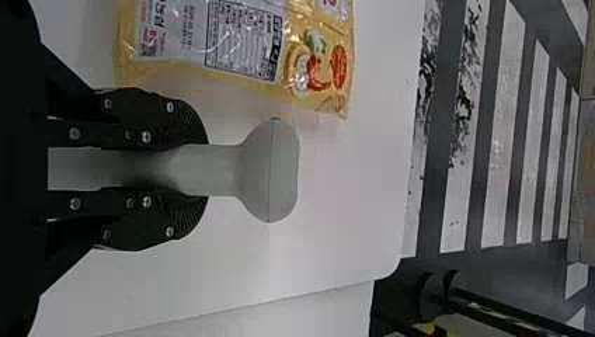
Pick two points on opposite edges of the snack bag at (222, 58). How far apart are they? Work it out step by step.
Actual size: about 23.1 cm
Edge pixels: (115, 58), (352, 58)
Size in pixels = 352 - 115 = 237 px
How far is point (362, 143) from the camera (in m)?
0.43
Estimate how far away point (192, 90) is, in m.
0.28
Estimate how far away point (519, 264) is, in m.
3.32
